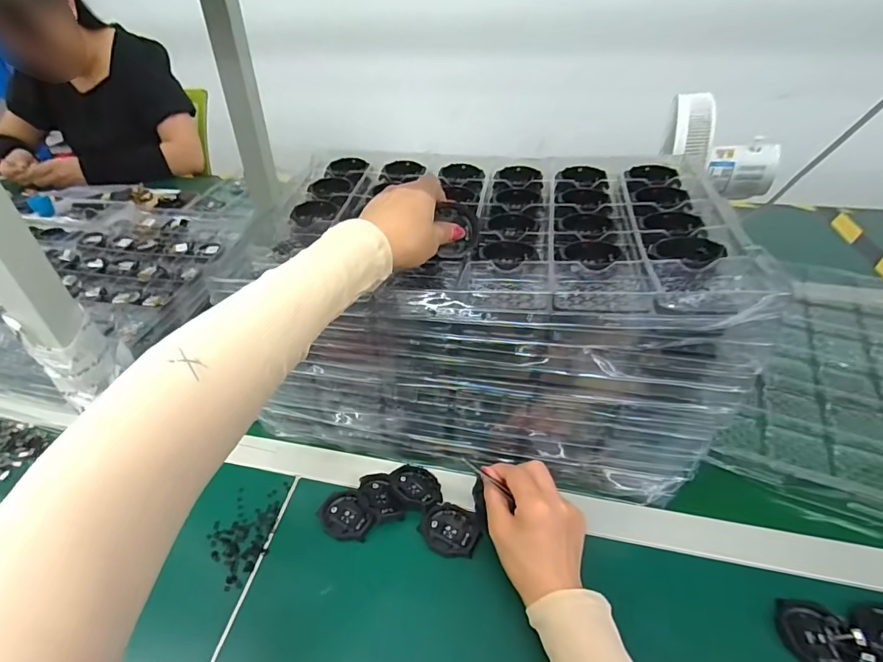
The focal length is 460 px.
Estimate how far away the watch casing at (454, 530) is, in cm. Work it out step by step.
Endpoints: (419, 529), (482, 529)
Real size ~ 5.8 cm
Apparent size = 482 - 419 = 63 px
Depth = focal length * real size / apparent size = 460 * 5.8 / 63 = 42.3 cm
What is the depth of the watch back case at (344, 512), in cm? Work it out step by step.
Endpoints: (318, 515), (375, 515)
Real size ~ 5.5 cm
Apparent size = 375 - 318 = 57 px
Depth = focal length * real size / apparent size = 460 * 5.5 / 57 = 44.4 cm
